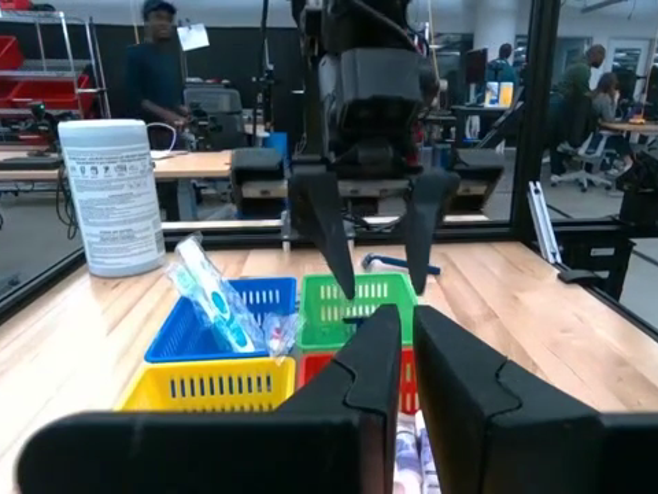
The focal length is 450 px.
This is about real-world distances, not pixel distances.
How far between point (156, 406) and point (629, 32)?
5135 mm

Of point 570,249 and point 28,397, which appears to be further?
point 570,249

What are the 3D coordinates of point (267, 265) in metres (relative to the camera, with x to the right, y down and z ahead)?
(-0.091, 0.029, 0.689)

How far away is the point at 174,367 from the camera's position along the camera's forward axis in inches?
13.18

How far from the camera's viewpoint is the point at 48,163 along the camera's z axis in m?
1.952

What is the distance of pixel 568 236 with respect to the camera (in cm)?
75.0

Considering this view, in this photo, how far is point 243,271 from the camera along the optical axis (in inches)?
26.50

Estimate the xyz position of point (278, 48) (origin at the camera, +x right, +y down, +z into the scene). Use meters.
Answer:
(-0.413, -1.672, 3.804)

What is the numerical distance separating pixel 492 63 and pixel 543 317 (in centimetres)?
346.8

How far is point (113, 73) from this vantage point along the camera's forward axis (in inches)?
155.87

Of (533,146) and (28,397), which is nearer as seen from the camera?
(28,397)

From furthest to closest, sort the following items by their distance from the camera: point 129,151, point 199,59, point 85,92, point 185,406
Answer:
point 199,59, point 85,92, point 129,151, point 185,406

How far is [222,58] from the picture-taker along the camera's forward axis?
407.2 centimetres

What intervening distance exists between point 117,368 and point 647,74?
516.6 cm

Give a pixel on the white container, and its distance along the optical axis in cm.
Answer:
(115, 195), 62.3 cm

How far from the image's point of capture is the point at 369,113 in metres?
0.265

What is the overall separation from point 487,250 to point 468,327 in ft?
0.924

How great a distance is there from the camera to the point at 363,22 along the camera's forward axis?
285mm
